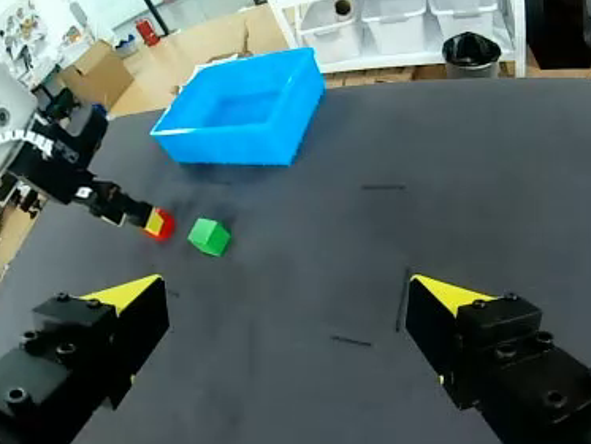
Prompt: Please report the distance between the lens and point (73, 319). Answer in a sentence.
Response: In camera coordinates, point (73, 319) has a depth of 2.9 inches.

Prompt: What's the depth of point (270, 64) in this frame? Answer in a sentence.
Response: Point (270, 64) has a depth from the camera of 18.4 inches.

Prompt: How far does the camera sit from point (428, 386)? Answer in a sentence.
Response: Looking through the camera, point (428, 386) is about 8.8 inches away.

Prompt: Which lies at a shorter distance from the camera: point (458, 42) or point (86, 29)? Answer in a sentence.
Response: Of point (458, 42) and point (86, 29), the one in front from the camera's view is point (458, 42).

